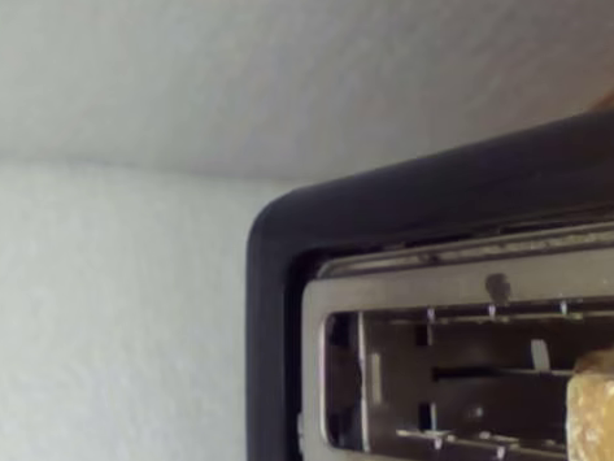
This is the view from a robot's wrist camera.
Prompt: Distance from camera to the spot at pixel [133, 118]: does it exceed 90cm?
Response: No

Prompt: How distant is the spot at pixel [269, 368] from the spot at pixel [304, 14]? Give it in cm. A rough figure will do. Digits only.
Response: 18

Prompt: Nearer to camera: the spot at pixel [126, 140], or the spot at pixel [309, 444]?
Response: spot at pixel [309, 444]

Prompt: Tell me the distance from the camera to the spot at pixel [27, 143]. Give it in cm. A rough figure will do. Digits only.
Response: 54

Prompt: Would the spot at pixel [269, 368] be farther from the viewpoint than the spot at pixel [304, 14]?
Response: No

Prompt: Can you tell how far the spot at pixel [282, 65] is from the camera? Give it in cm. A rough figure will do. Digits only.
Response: 52

